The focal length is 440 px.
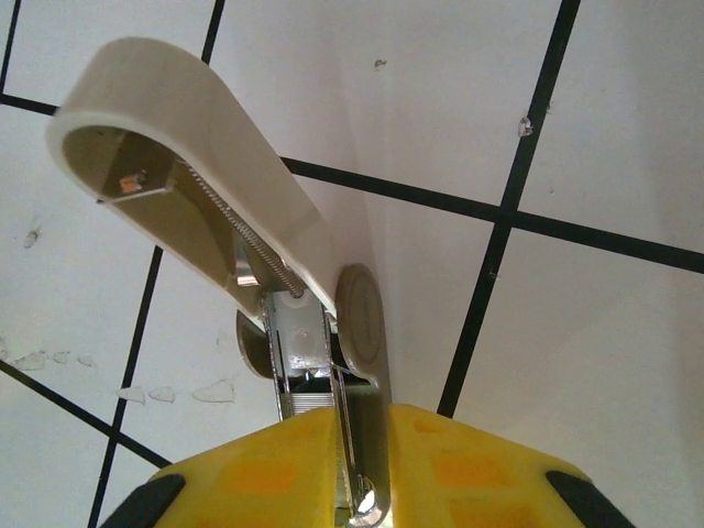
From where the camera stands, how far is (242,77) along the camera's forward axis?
0.130 meters

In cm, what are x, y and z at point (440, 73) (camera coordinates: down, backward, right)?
(-4.9, -10.8, 2.2)

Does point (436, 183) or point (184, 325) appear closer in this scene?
point (436, 183)

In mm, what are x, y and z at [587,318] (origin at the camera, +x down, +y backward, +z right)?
(11, -95, 52)

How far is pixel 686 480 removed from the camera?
8.7cm

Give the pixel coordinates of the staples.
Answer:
(306, 403)

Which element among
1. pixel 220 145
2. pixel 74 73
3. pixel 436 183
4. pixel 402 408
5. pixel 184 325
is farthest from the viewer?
pixel 74 73

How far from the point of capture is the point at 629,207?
0.302 ft

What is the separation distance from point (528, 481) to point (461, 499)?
0.035ft

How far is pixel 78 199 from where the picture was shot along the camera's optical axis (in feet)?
0.507

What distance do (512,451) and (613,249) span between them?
5.2cm

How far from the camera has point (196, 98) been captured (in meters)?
0.061

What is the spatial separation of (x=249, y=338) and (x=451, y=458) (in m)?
0.053

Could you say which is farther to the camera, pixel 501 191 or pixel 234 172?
pixel 501 191

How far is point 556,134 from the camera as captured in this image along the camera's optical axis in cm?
9.8

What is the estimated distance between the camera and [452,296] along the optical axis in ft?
0.346

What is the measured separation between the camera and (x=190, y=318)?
5.30 inches

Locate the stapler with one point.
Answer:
(209, 154)

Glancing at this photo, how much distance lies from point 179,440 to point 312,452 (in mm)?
84
